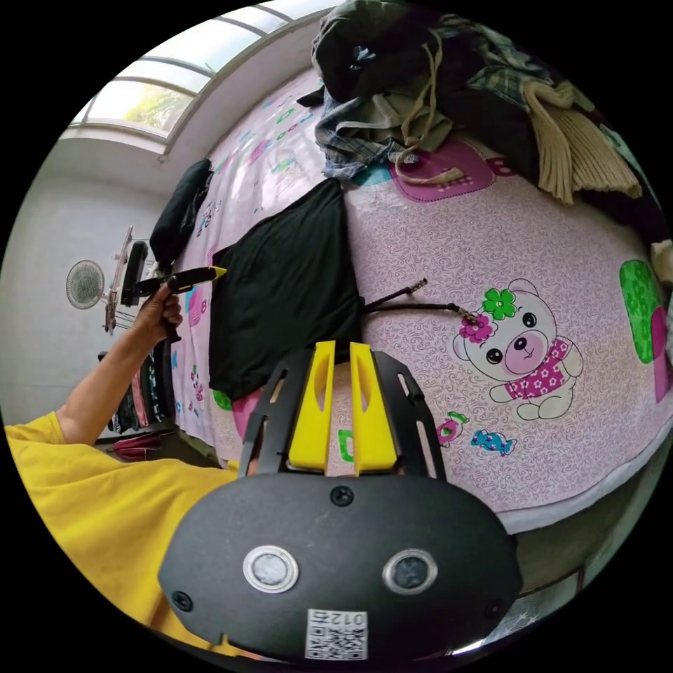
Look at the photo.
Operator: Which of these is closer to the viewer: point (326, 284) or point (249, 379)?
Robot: point (326, 284)
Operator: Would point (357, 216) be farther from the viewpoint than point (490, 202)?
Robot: yes
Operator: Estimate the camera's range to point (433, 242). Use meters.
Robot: 0.177 meters
